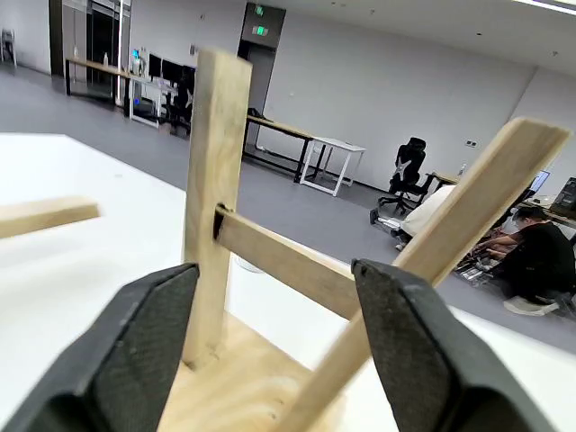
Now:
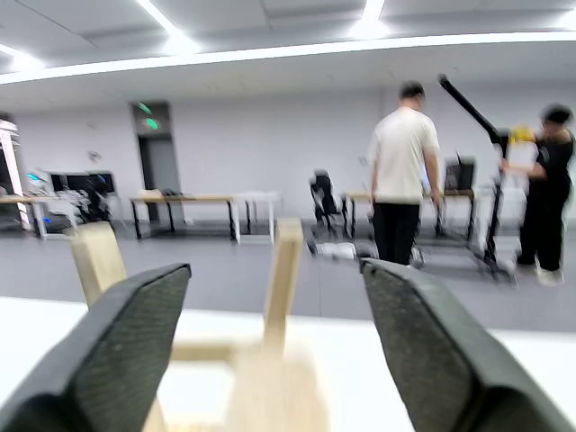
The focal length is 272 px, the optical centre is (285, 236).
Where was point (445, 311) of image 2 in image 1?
on the gripper
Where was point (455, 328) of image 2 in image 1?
on the gripper
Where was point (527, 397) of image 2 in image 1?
on the gripper
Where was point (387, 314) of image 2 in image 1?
on the gripper
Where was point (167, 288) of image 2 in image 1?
on the gripper
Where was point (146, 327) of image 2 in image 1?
on the gripper
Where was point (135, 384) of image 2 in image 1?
on the gripper
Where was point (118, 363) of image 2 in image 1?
on the gripper
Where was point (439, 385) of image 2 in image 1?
on the gripper
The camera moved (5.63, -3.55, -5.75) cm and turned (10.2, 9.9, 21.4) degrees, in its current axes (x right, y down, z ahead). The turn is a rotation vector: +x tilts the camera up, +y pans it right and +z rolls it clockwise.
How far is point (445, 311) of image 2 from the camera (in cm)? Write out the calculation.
Match in image 1: it moves with the camera, so can't triangulate
Estimated depth ~ 6.2 cm
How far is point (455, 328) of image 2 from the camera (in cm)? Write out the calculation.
Match in image 1: it moves with the camera, so can't triangulate
Estimated depth ~ 5.8 cm
